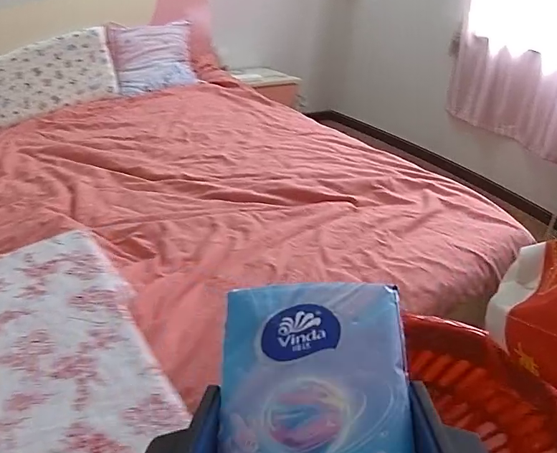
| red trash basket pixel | (505,418) |
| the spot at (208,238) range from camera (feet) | 3.1 |
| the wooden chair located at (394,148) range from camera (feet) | Not visible |
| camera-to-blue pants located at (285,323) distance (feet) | No blue pants in view |
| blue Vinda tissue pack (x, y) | (315,410) |
